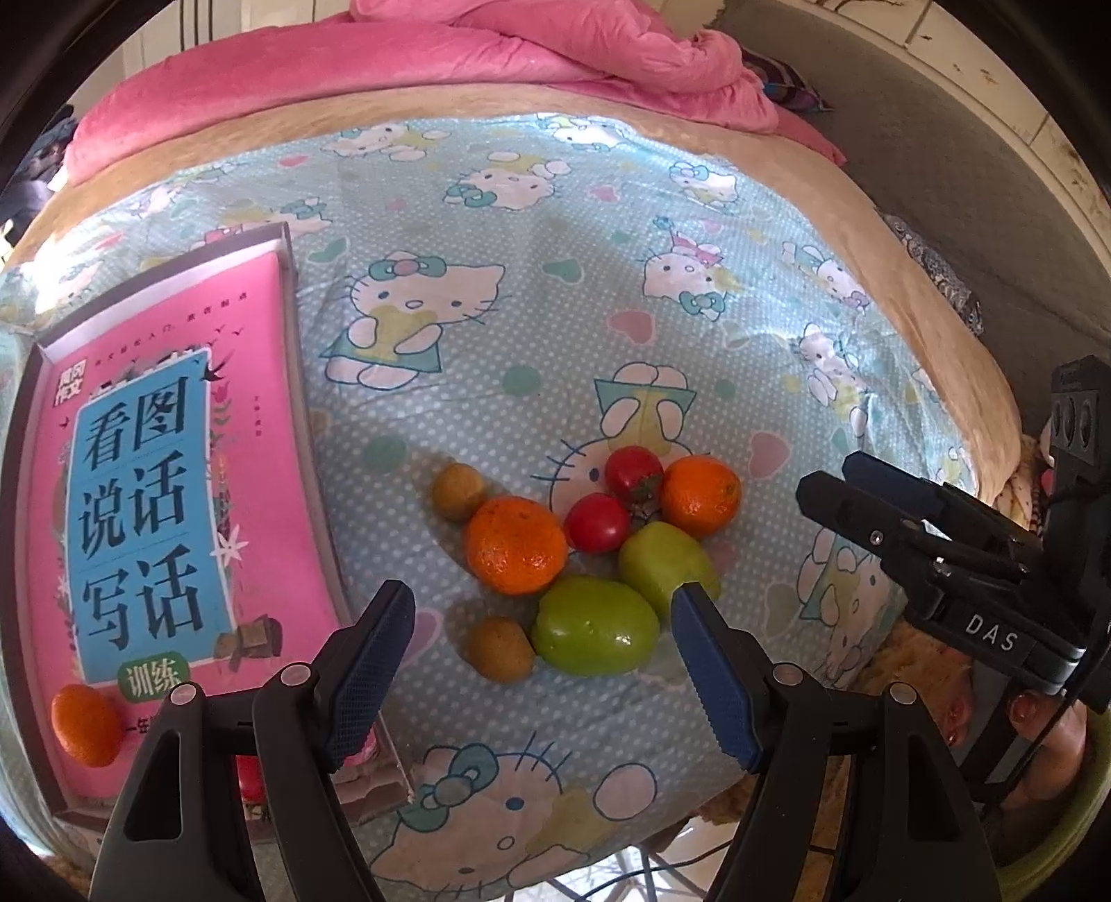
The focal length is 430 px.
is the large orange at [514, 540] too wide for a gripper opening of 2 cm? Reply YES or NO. YES
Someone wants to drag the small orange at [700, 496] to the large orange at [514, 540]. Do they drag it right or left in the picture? Left
